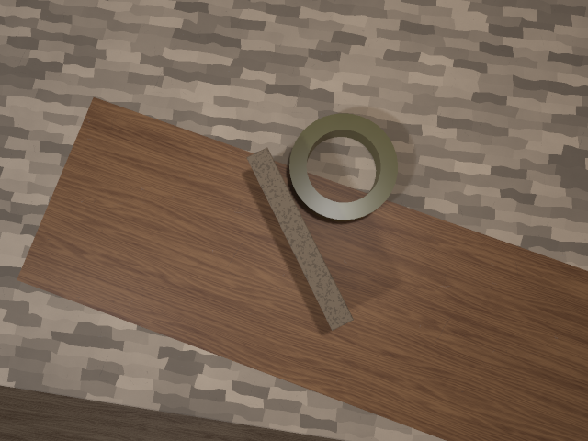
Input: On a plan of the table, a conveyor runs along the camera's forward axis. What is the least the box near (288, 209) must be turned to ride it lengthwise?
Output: 23 degrees
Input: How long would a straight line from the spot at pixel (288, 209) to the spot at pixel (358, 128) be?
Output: 0.120 m
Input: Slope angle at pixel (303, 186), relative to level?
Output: 0 degrees
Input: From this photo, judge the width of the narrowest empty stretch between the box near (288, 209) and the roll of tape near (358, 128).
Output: 0.008 m
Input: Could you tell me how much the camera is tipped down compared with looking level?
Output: 85 degrees
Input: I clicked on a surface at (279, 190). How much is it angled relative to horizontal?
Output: 0 degrees
